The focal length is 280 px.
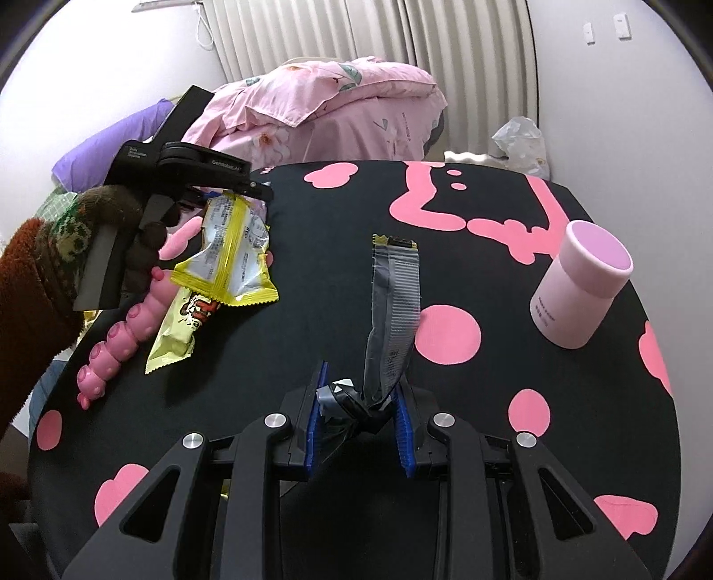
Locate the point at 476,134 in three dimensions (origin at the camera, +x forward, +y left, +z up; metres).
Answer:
(1.660, -0.892, 1.242)

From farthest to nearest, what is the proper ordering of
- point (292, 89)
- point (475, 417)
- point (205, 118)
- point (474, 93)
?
point (474, 93)
point (205, 118)
point (292, 89)
point (475, 417)

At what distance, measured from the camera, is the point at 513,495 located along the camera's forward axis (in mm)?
51

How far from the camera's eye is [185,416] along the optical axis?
132 mm

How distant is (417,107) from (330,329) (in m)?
0.84

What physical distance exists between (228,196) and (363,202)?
0.461 ft

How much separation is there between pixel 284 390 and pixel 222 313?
3.42 inches

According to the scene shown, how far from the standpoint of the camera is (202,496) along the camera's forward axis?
0.157ft

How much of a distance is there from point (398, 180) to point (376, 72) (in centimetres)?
34.6

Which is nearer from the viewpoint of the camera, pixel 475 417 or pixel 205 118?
pixel 475 417

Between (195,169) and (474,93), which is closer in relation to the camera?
(195,169)

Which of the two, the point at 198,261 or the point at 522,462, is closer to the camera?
the point at 522,462

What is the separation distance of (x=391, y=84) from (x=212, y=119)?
0.43 metres

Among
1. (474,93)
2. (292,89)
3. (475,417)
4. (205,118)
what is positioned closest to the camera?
(475,417)

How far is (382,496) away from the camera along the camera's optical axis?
0.331ft

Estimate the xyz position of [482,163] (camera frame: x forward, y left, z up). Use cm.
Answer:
(165.9, -90.2, 98.4)

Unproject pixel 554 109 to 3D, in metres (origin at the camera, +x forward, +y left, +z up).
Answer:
(0.993, -1.149, 1.111)

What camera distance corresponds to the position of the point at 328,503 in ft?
0.33

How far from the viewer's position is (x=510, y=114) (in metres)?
1.43

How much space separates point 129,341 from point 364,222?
0.763 ft

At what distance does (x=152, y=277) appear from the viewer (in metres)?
0.18

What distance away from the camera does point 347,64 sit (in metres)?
0.40

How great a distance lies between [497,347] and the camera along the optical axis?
14.7 cm
